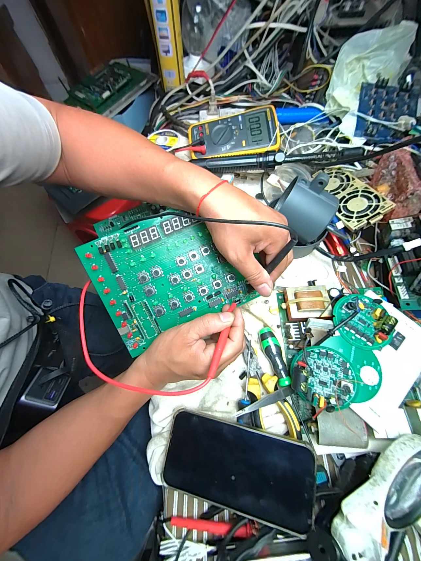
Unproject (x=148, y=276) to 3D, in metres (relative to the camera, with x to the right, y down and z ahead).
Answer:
(-0.082, -0.005, 0.271)

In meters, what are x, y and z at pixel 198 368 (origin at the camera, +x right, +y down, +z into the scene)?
(-0.013, 0.096, 0.223)

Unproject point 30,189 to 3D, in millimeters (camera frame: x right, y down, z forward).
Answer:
(-1065, -541, 1205)

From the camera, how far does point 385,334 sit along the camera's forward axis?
0.248 metres

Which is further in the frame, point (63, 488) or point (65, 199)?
point (65, 199)

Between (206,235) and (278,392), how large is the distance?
0.223 m

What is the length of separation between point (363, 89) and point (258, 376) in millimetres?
560

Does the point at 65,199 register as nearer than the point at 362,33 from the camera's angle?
No

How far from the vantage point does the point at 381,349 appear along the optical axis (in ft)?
0.831

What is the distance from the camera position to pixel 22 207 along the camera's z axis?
1.222 meters

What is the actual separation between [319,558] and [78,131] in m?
0.483

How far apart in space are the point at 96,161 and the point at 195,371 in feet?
0.868

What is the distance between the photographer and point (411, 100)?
1.247 ft

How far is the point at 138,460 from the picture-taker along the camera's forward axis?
0.294 m

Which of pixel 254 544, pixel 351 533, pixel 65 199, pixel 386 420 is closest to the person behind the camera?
pixel 351 533

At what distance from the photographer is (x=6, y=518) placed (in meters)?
0.216

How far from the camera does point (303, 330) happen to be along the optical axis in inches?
11.35

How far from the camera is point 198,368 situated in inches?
8.80

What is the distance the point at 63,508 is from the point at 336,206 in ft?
1.773

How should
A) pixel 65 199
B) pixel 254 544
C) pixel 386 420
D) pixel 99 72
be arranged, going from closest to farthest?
pixel 254 544, pixel 386 420, pixel 65 199, pixel 99 72

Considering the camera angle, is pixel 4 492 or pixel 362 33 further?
pixel 362 33

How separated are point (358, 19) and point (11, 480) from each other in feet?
2.985

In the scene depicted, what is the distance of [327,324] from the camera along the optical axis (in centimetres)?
27.2
